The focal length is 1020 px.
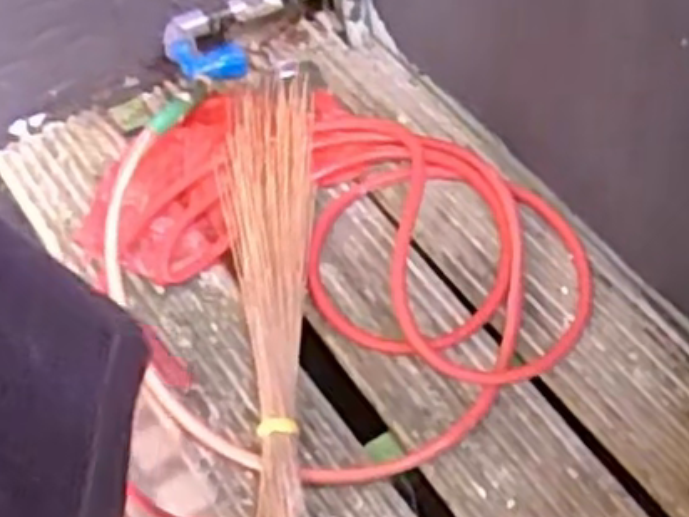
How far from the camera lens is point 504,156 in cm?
114.6

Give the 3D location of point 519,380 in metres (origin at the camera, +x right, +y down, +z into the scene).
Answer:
(0.173, 0.121, 0.998)

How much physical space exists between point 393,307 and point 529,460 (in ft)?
0.745

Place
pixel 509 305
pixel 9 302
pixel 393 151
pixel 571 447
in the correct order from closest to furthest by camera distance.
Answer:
pixel 9 302
pixel 571 447
pixel 509 305
pixel 393 151

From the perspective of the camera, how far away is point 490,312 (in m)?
1.057

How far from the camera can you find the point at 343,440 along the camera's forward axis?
1.021 meters

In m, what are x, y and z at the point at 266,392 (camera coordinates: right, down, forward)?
(-0.074, 0.129, 0.996)

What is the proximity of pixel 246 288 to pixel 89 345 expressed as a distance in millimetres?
726

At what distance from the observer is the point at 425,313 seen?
108.9cm

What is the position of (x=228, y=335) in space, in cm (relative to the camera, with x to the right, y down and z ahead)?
(-12.0, 8.0, 108.3)

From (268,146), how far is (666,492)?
582 millimetres

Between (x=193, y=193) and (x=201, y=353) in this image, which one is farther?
(x=193, y=193)

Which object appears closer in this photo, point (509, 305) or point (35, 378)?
point (35, 378)

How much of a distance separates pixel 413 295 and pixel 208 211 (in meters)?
0.257

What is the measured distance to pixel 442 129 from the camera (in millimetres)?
1186

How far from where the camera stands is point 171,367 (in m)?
1.065

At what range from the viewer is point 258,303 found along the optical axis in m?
1.032

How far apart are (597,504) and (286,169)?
48.8cm

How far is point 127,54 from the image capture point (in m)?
1.250

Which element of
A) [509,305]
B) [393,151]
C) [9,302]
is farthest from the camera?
[393,151]

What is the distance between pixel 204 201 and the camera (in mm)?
1185

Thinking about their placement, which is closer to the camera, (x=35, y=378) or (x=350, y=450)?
(x=35, y=378)

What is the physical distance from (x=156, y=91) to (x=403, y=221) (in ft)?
1.210
